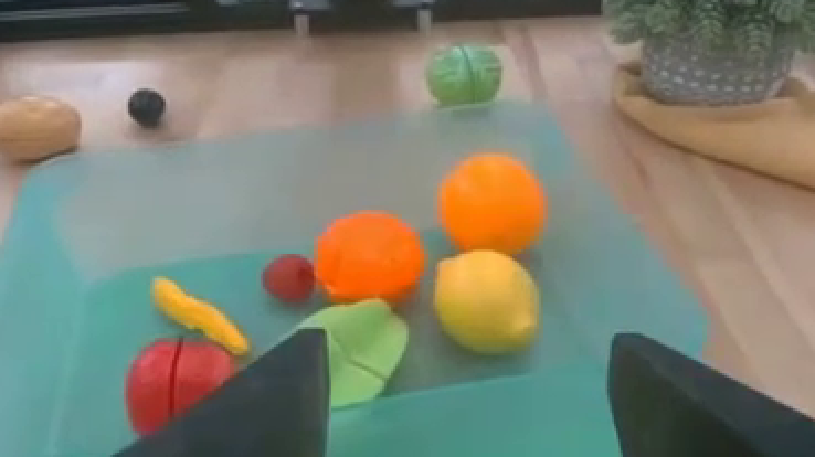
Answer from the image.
(1) As seen in the frame, should the lemon be carried up or down to reach the orange round fruit @ x=493, y=208?
Solution: up
(2) Do you think the lemon is narrow enough for the gripper fingers if they open to 2cm? Write 1 for yes and 0 for no.
Solution: 0
(3) Using the wrist camera's axes, express the position of the lemon @ x=487, y=294 relative to the small red berry @ x=286, y=277 as left/right, up/down and forward/back distances. Use cm.
Solution: right by 9.1, down by 0.6, back by 4.7
(4) Where the orange round fruit @ x=493, y=208 is the reference, is the small red berry right or left of it in the photo?
Solution: left
